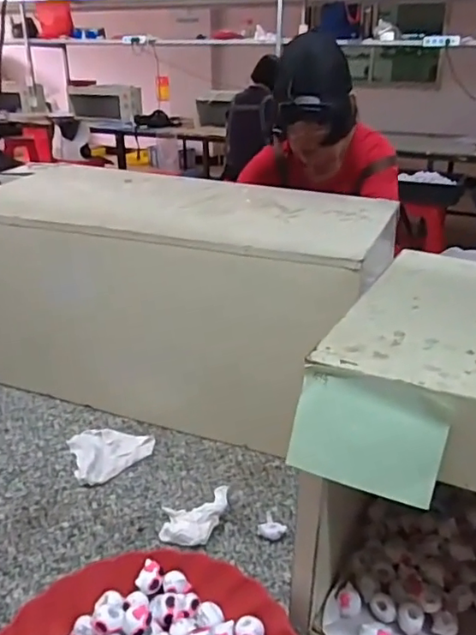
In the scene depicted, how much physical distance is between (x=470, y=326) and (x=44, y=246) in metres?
0.625

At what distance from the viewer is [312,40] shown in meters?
1.186

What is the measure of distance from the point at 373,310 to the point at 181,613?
0.314m

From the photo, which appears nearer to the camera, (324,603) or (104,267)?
(324,603)

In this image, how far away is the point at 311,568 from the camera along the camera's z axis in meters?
0.446

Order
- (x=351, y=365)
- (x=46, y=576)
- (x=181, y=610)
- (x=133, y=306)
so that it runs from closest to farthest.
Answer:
(x=351, y=365), (x=181, y=610), (x=46, y=576), (x=133, y=306)

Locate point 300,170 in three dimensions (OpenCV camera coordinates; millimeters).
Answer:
(156, -367, 1389)

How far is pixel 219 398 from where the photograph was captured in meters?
0.797

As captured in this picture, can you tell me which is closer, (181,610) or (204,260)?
(181,610)

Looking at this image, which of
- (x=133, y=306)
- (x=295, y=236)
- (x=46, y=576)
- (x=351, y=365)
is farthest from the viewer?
(x=133, y=306)

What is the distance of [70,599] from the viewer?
490mm

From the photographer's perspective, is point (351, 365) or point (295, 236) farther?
point (295, 236)

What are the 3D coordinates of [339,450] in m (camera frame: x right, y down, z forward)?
(0.069, 0.090, 0.369)

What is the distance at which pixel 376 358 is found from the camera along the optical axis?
37.4cm

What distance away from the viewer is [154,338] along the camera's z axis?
825 millimetres

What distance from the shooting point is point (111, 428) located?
0.792m

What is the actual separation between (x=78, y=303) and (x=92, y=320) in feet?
0.103

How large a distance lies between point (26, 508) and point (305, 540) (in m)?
0.369

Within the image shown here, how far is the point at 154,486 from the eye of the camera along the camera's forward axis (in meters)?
0.685

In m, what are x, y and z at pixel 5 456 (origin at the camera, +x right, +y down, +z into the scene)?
(-0.311, 0.186, 0.746)

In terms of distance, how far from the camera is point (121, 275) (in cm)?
82.0

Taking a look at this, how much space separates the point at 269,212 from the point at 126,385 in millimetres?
334

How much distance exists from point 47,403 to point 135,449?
21.0cm
